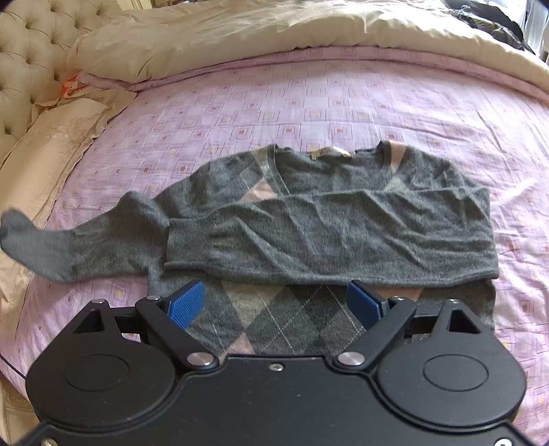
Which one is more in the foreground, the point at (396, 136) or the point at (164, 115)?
point at (396, 136)

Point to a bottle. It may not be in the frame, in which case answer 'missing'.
missing

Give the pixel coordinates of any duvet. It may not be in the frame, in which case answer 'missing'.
(260, 31)

